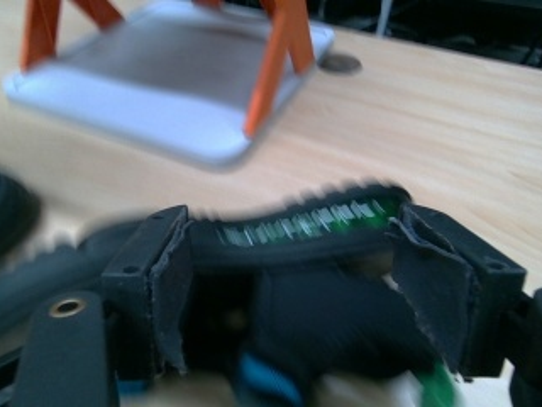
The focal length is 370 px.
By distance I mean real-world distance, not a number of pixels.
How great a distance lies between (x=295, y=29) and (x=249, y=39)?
0.420 feet

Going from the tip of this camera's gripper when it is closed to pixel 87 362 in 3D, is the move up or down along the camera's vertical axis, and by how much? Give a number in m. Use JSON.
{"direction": "down", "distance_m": 0.016}

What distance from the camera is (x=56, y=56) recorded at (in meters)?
0.363

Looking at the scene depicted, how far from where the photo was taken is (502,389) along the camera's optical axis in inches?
6.93

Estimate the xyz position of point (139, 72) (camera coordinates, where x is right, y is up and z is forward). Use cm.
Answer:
(-12.6, 12.6, 34.8)

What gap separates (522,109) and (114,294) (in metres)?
0.395

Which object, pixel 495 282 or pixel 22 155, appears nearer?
pixel 495 282

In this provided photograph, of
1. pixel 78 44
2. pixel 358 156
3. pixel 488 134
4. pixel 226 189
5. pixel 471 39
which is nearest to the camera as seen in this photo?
pixel 226 189

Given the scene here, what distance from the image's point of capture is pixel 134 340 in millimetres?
69

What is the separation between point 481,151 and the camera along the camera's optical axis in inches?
11.78

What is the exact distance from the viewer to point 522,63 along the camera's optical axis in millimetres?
1606

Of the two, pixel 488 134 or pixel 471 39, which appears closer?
pixel 488 134

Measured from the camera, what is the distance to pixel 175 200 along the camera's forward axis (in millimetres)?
250

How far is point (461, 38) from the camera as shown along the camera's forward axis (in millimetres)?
1837

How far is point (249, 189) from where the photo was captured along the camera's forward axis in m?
0.260

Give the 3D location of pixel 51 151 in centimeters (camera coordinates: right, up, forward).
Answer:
(-17.1, 4.0, 28.1)

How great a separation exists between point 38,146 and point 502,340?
12.64 inches

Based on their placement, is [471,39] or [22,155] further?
[471,39]

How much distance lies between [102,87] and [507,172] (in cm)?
34.6

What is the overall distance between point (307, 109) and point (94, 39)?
0.249m

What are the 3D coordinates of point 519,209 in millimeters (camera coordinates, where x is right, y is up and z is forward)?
(171, -4, 257)

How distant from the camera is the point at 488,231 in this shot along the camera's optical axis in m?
0.242

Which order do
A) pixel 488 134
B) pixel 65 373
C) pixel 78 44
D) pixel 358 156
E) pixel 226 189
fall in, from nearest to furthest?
1. pixel 65 373
2. pixel 226 189
3. pixel 358 156
4. pixel 488 134
5. pixel 78 44

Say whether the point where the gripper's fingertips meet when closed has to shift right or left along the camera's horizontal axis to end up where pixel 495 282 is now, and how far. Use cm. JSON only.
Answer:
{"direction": "right", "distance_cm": 3.4}

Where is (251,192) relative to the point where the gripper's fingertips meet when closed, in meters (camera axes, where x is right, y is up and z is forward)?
(-0.020, 0.014, 0.146)

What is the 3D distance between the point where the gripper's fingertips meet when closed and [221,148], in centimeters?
17.2

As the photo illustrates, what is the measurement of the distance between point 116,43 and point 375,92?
27.5 cm
